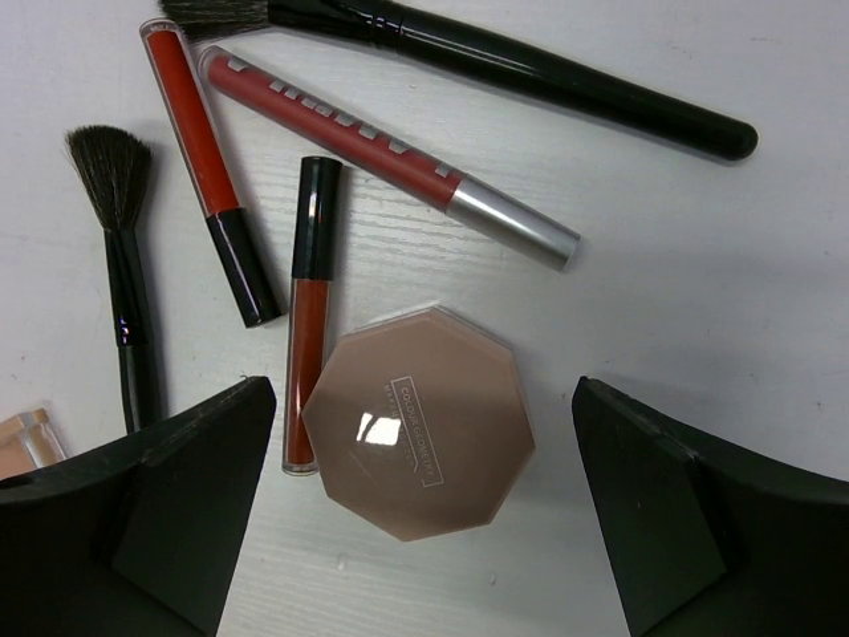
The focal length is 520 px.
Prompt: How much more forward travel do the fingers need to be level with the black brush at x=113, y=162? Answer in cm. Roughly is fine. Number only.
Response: 6

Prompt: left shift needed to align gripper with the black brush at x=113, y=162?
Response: yes

